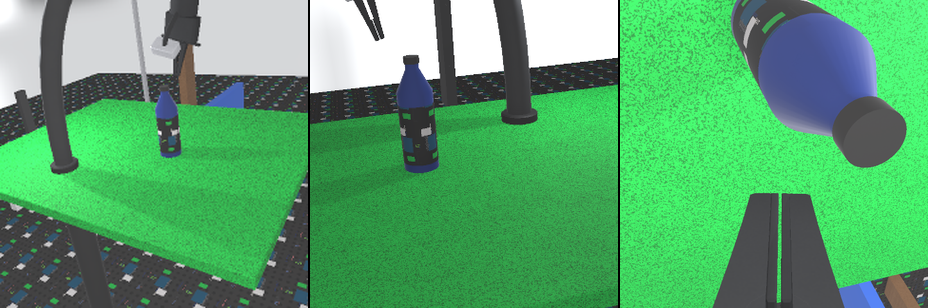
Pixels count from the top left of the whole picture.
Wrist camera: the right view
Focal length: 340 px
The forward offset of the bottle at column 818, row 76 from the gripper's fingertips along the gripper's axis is 0.079 m.
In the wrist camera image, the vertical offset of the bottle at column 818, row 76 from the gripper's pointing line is 0.014 m up.
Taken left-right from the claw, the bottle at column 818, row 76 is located 0.018 m to the right.
